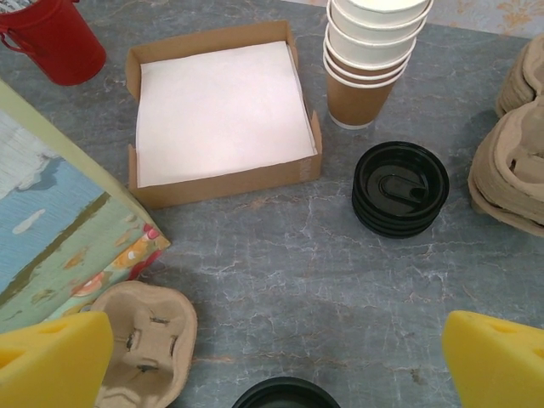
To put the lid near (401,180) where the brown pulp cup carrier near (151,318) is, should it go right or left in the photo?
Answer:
left
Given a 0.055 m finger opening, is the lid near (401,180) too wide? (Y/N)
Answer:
Y
